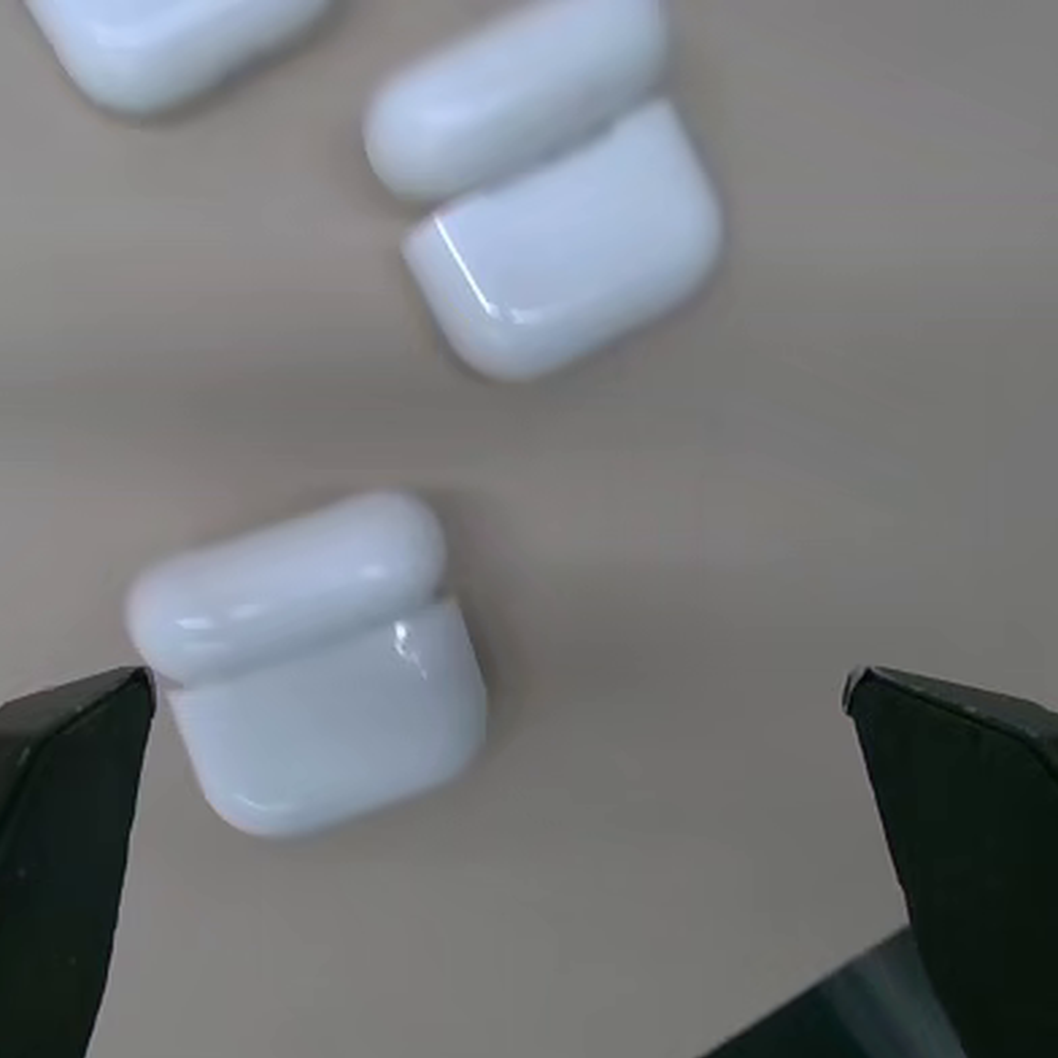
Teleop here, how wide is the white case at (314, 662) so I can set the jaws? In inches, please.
~1.9 inches

